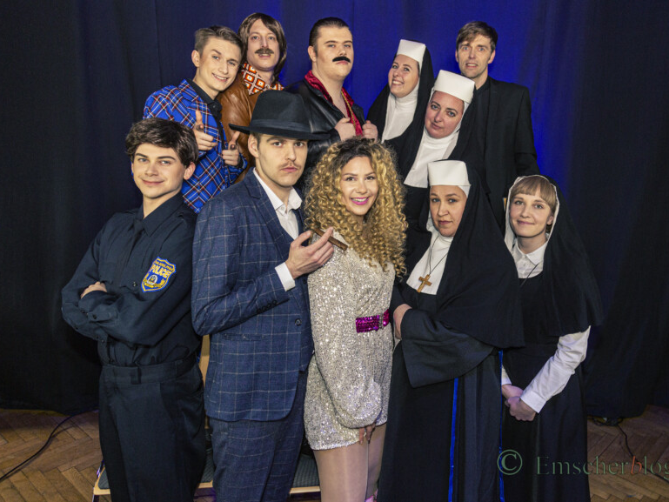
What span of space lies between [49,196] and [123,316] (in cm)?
229

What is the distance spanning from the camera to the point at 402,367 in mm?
2495

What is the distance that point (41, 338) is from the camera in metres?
4.03

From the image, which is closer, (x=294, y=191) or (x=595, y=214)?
(x=294, y=191)

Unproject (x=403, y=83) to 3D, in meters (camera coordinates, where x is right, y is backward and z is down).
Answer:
(0.44, -3.22, -1.07)

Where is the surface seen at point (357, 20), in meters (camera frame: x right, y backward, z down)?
(0.19, -4.07, -1.85)

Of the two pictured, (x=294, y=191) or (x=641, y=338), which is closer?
(x=294, y=191)

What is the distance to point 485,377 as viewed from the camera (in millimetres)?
2405

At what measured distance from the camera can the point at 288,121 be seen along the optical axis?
2169mm

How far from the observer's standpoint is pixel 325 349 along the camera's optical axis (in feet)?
6.76

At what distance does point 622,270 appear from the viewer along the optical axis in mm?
4264

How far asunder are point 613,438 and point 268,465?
308 centimetres

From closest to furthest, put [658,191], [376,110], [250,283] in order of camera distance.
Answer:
[250,283]
[376,110]
[658,191]

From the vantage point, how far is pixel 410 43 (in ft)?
10.8

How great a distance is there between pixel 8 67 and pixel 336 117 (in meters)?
2.53

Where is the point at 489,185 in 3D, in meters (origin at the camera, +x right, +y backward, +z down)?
(1.02, -3.32, -0.43)

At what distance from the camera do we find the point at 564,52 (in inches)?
164

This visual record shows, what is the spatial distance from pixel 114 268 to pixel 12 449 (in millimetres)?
2239

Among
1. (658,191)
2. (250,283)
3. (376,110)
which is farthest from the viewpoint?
(658,191)

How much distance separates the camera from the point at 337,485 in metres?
2.17

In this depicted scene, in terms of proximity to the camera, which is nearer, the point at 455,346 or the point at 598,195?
the point at 455,346

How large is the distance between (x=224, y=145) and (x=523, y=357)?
1980mm

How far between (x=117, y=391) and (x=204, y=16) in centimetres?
286
